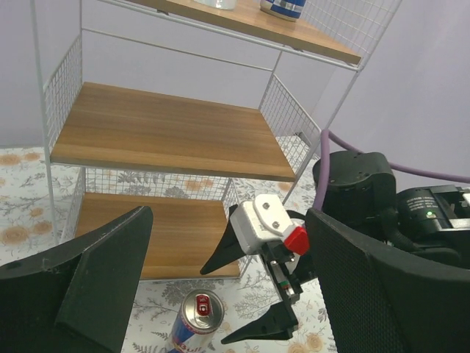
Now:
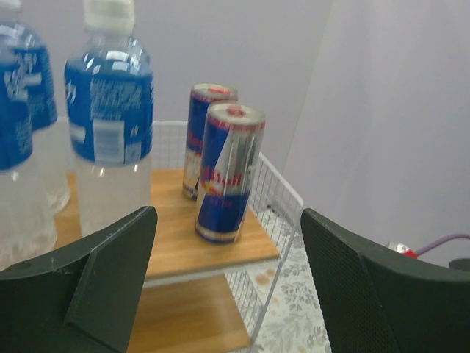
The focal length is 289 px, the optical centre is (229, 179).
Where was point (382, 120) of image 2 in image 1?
[446, 40]
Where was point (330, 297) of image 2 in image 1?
on the gripper
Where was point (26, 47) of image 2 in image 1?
out of view
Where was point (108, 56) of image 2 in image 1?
out of view
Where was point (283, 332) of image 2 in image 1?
hidden
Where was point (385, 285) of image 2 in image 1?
on the gripper
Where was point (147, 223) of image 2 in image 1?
on the gripper
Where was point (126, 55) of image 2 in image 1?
out of view
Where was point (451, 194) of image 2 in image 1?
out of view
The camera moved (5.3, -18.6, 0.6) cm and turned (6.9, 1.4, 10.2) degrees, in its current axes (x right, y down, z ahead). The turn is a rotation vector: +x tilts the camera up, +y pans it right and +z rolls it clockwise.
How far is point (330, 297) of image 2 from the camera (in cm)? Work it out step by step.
In image 1: it moves with the camera, so can't triangulate
Estimated depth ≈ 10.5 cm
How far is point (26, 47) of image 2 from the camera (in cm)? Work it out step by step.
In image 1: out of view, so can't triangulate
Estimated depth ≈ 22.3 cm
